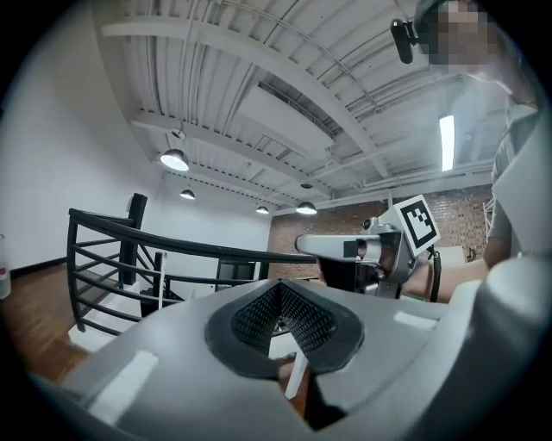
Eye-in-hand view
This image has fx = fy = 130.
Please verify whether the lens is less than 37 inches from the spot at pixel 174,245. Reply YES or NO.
YES.
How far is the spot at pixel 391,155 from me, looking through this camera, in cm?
Close to 204.8 centimetres.
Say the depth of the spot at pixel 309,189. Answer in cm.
About 466.1 centimetres.
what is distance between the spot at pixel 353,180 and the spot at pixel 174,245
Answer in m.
Straight line: 4.051 metres.
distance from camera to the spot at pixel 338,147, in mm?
It's about 2312 millimetres away.
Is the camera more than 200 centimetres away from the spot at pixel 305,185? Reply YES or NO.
YES.
